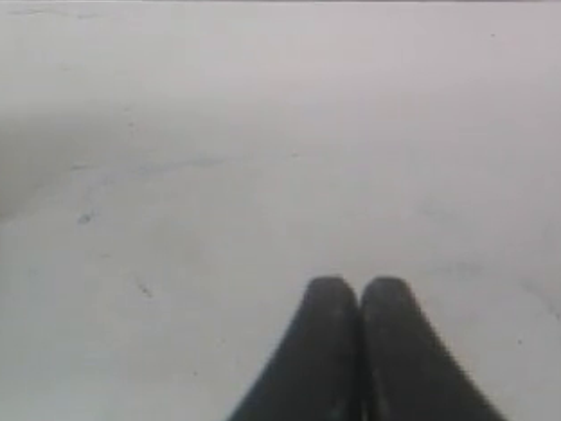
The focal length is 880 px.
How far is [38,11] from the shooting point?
2.356 ft

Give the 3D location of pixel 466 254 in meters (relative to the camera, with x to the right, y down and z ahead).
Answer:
(0.093, 0.022, 0.442)

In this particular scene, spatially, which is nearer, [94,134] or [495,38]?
[94,134]

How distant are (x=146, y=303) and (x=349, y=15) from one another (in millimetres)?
369

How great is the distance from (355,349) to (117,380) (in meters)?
0.296

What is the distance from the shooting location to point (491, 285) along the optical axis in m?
0.423

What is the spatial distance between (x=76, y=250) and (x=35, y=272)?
2.3cm

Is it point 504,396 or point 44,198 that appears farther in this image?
point 44,198

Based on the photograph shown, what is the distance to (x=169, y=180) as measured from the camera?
0.504 meters

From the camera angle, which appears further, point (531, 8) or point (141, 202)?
point (531, 8)

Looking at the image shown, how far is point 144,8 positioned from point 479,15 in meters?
0.275

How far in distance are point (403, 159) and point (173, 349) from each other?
7.61 inches

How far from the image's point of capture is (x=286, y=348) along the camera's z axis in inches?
3.92

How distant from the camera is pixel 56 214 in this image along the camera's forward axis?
48.0 centimetres

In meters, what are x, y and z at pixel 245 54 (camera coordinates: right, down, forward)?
(-0.026, -0.114, 0.645)

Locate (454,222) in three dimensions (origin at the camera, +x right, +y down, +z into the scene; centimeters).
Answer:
(9.1, 0.6, 46.5)

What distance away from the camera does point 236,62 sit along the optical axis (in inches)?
24.92

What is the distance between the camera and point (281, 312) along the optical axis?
41.2 cm

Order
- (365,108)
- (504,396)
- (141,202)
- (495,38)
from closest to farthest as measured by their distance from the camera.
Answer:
1. (504,396)
2. (141,202)
3. (365,108)
4. (495,38)

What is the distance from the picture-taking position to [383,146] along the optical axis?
0.531 m

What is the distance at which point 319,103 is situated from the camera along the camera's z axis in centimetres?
57.9

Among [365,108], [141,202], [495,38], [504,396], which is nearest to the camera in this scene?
[504,396]

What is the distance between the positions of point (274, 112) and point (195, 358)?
223 millimetres
